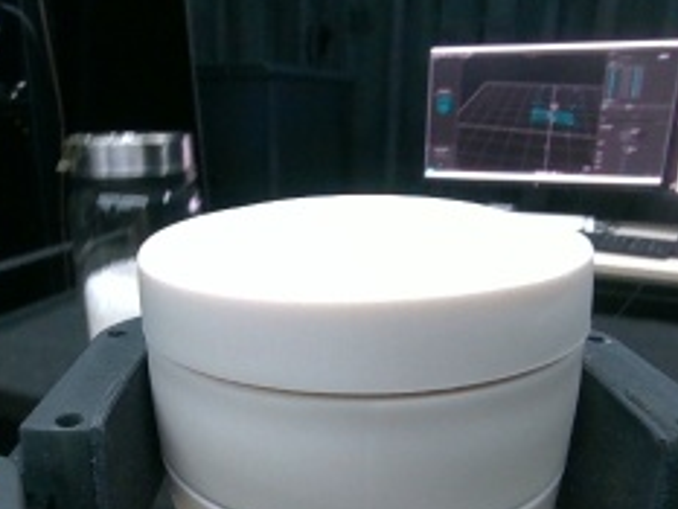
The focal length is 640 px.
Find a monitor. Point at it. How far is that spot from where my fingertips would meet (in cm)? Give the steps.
Where the fingertips would meet: pixel (344, 350), depth ≈ 11.2 cm
Monitor: pixel (554, 114), depth ≈ 180.9 cm
Forward = object depth - fingertip depth = 180.9 - 11.2 = 169.7 cm
Right of the fingertips ≈ 73.8 cm
Down from the fingertips ≈ -57.8 cm
Straight-line distance = √(forward² + right² + down²) = √(169.7² + 73.8² + (-57.8)²) = 193.9 cm
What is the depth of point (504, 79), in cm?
183.4
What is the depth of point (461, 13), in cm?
203.7
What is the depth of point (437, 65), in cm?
189.3
